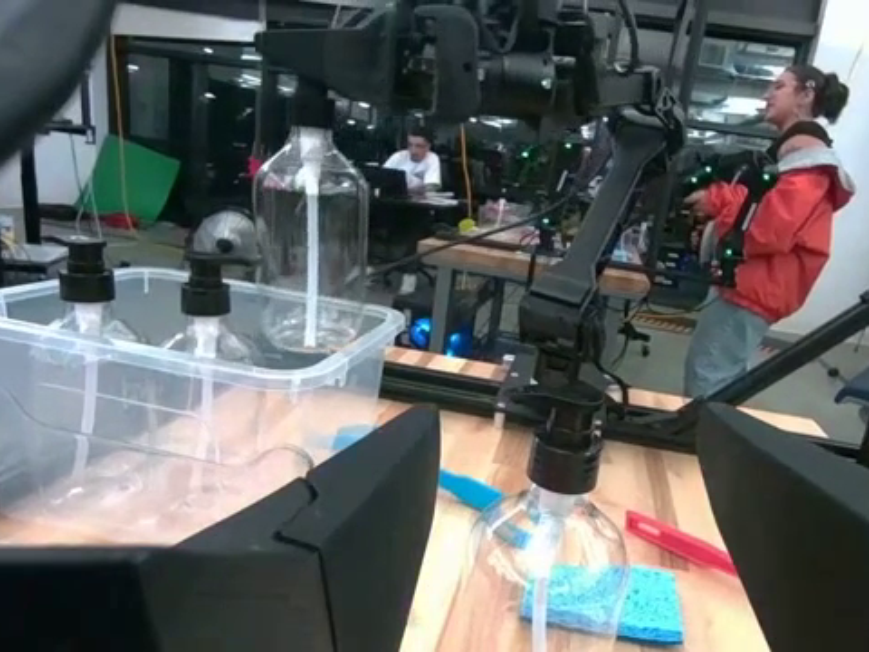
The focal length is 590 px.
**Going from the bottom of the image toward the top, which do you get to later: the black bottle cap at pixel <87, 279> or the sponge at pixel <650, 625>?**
the black bottle cap

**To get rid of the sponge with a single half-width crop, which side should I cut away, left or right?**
right

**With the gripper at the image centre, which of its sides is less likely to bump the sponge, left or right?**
left

